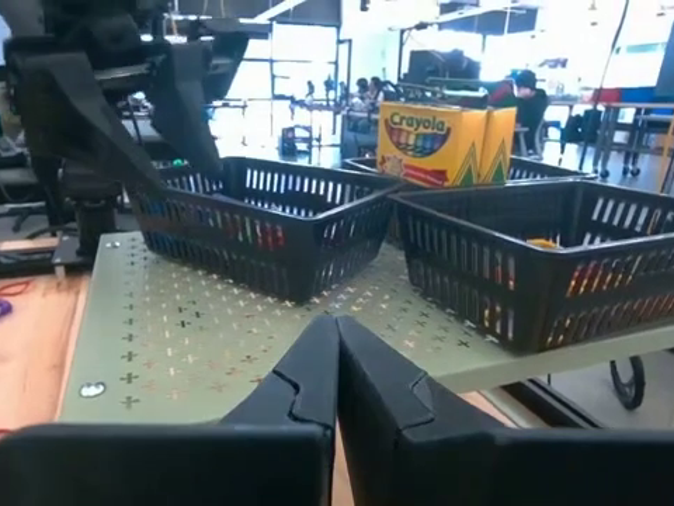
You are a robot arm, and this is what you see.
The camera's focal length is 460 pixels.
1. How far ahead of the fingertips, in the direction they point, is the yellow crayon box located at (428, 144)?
roughly 220 millimeters
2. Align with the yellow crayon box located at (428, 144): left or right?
right
